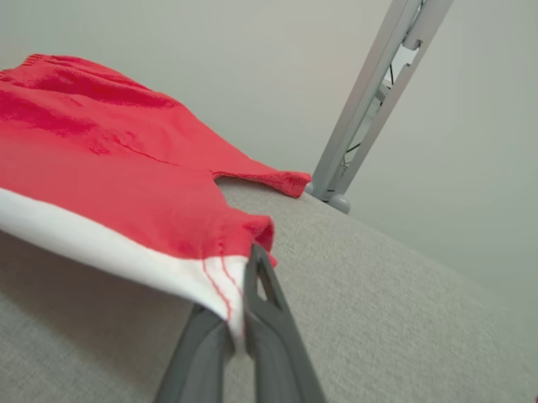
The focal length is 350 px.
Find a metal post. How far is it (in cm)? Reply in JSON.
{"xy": [386, 70], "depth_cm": 52.5}
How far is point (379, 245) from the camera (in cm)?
32.1
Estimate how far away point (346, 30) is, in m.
0.521
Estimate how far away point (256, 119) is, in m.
0.653
